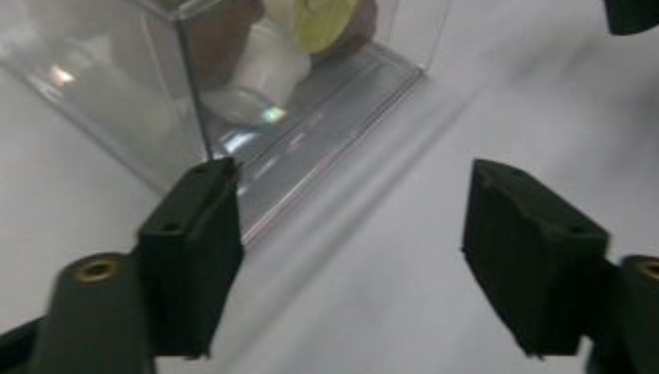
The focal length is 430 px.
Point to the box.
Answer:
(204,56)

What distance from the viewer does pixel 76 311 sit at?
0.201 ft

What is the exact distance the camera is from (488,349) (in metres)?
0.165

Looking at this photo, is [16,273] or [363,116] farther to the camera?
[363,116]

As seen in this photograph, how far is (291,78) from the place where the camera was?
19.4 centimetres

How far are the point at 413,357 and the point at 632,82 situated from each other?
0.223 m

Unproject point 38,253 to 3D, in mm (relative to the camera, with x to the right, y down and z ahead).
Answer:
(-120, 27, 175)

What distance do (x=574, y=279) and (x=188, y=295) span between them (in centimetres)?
6.6

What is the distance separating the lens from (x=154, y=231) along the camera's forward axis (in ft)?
0.236

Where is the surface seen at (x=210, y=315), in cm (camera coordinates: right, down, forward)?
(-2.3, 2.4, 8.1)

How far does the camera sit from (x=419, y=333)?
0.167m

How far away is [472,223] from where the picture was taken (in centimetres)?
9.7

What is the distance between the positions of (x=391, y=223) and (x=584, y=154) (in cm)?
11.5

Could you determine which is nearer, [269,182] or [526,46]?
[269,182]

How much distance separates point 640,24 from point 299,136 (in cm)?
15.5

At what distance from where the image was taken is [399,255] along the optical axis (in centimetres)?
18.5

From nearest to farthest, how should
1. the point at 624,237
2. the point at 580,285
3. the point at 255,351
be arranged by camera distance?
the point at 580,285 → the point at 255,351 → the point at 624,237

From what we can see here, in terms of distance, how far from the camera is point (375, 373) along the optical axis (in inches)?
6.20
